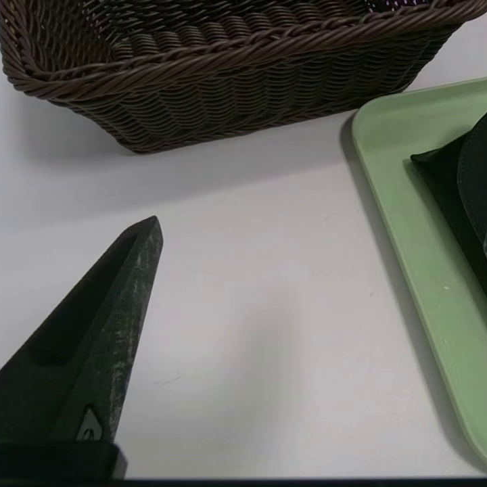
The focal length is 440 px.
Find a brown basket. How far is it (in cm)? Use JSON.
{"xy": [184, 72], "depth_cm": 23.6}
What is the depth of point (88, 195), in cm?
31.9
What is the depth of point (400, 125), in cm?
33.1
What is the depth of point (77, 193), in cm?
32.0
